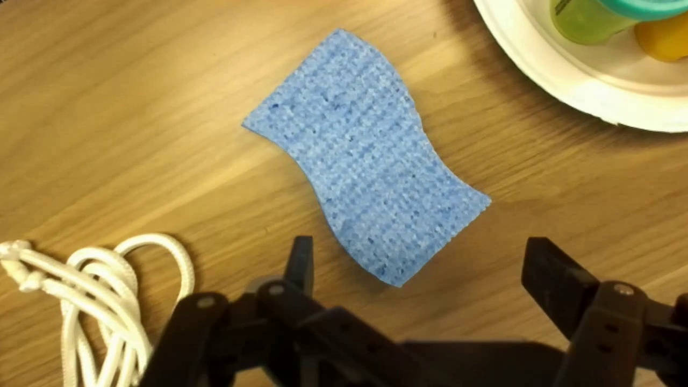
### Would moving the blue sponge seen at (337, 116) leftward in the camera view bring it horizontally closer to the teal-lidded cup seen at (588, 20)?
no

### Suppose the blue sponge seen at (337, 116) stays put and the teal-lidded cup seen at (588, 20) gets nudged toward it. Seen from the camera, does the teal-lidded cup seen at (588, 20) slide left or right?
left

